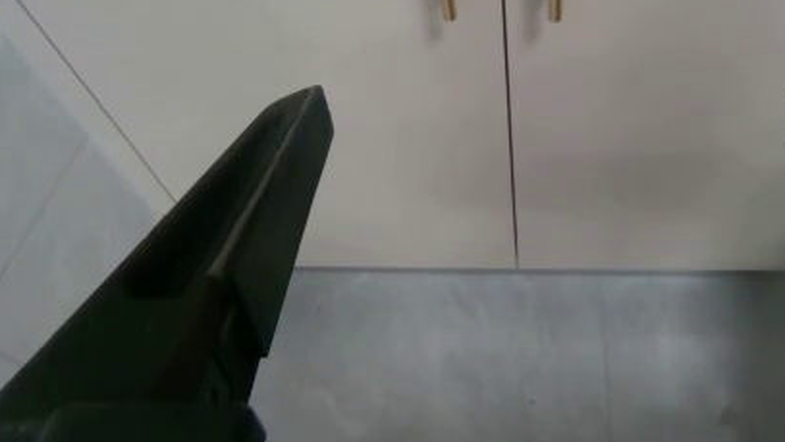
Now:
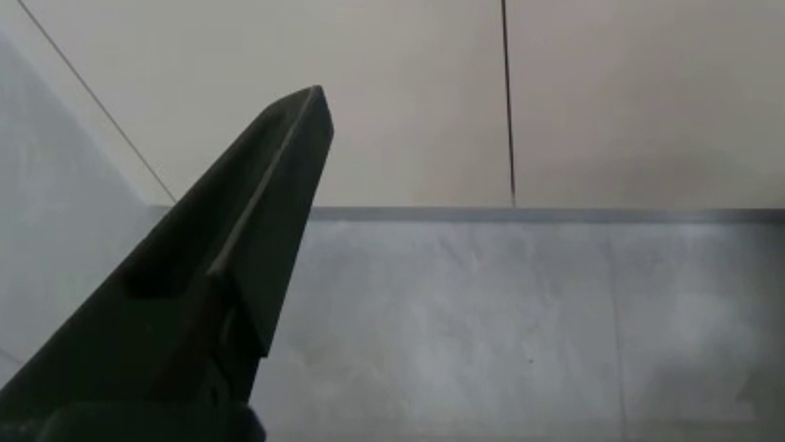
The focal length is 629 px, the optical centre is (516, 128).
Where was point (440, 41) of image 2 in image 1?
[459, 153]
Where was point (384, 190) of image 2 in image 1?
[406, 256]
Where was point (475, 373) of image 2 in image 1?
[483, 412]
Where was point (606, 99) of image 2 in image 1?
[597, 193]
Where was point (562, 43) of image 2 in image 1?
[560, 155]
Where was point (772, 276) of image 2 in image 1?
[743, 326]
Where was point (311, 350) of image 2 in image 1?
[341, 391]
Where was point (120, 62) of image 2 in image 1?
[190, 163]
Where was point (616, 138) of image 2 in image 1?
[605, 220]
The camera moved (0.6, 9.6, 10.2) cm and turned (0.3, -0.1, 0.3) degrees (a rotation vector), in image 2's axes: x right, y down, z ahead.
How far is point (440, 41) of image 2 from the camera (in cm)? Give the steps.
In image 1: (459, 153)
Lens distortion: small
Without the rotation = (459, 153) rotated by (-0.3, 0.1, -0.3) degrees = (460, 157)
Disparity in y = 157 − 41 = 116 px
Pixels from centre = 157 − 128 = 29 px
Depth = (focal length × move down − pixels from centre × move ahead) ÷ disparity = (629 × 9.6 − 29 × 10.2) ÷ 116 = (6038.4 − 295.8) ÷ 116 = 5742.6 ÷ 116 = 49.5 cm
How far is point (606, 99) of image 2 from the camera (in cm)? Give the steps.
In image 1: (597, 193)
Lens distortion: small
Without the rotation = (597, 193) rotated by (-0.3, 0.1, -0.3) degrees = (599, 196)
Disparity in y = 196 − 99 = 97 px
Pixels from centre = 196 − 128 = 68 px
Depth = (focal length × move down − pixels from centre × move ahead) ÷ disparity = (629 × 9.6 − 68 × 10.2) ÷ 97 = (6038.4 − 693.6) ÷ 97 = 5344.8 ÷ 97 = 55.1 cm
